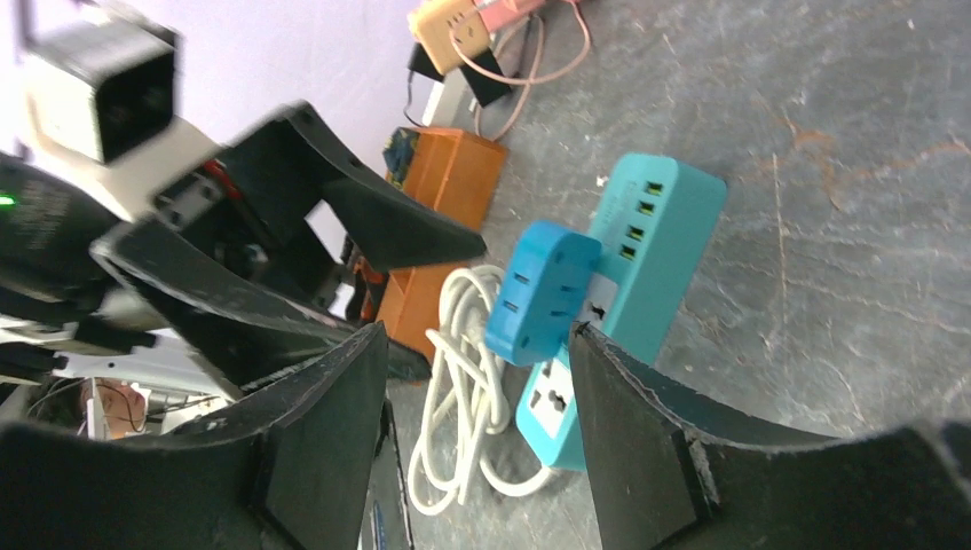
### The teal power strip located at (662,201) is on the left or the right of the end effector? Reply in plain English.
Compared with the jaws, the teal power strip located at (662,201) is off to the right.

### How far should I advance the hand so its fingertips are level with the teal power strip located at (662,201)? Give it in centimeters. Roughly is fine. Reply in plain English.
Counting only the direction the gripper points, the teal power strip located at (662,201) is ahead of the jaw tips by 8 centimeters.

